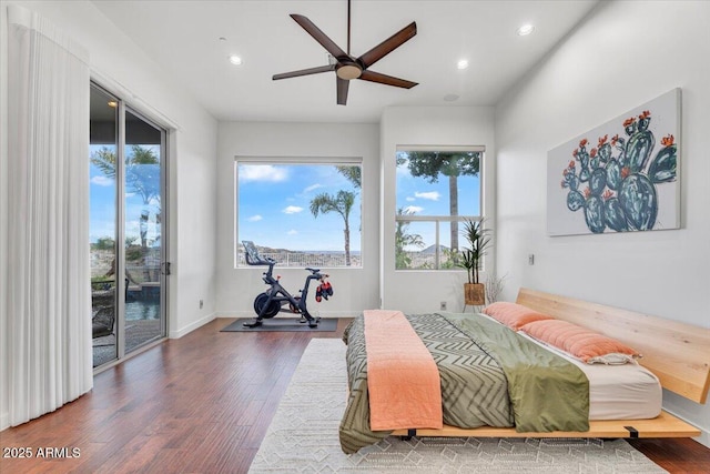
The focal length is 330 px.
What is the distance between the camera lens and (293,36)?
3.23 meters

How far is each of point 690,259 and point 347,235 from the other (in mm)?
4276

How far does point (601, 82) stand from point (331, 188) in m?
3.88

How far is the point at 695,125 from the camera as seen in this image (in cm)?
202

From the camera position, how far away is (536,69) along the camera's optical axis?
3709 millimetres

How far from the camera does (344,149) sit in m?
5.54

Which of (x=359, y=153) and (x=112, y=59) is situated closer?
(x=112, y=59)

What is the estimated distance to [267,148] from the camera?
18.2ft

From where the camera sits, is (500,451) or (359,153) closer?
(500,451)

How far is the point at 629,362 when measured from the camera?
6.99 feet

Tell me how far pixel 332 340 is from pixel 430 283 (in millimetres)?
1659

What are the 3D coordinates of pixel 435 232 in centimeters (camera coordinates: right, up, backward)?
(121, 7, -495)

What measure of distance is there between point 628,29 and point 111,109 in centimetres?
456

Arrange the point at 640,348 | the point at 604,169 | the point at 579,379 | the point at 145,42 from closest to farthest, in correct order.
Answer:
the point at 579,379
the point at 640,348
the point at 604,169
the point at 145,42

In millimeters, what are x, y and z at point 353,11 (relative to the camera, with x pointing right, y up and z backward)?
(-14, 1962, -2873)

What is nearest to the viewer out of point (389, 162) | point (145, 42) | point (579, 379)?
point (579, 379)

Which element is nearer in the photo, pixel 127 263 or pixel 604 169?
pixel 604 169

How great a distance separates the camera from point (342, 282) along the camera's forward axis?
5523 millimetres

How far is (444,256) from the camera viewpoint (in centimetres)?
492

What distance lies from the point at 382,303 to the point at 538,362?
3.03 m

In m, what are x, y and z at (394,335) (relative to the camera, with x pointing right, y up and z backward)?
(0.31, -0.77, -2.58)

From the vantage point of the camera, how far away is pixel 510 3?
280 cm

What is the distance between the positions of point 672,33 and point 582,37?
95 centimetres
